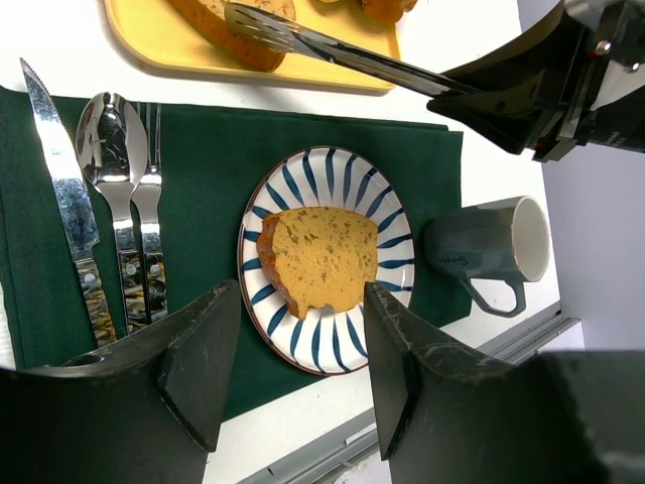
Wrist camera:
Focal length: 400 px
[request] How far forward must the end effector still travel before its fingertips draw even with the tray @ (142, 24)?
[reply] 21.9 cm.
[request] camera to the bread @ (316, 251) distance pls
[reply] 32.1 cm.
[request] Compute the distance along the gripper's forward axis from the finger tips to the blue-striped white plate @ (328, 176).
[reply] 19.9 cm.
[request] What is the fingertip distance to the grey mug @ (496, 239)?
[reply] 28.4 cm.
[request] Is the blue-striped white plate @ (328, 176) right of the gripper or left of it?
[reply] Right.
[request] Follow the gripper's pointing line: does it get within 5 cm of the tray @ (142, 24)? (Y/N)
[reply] N.
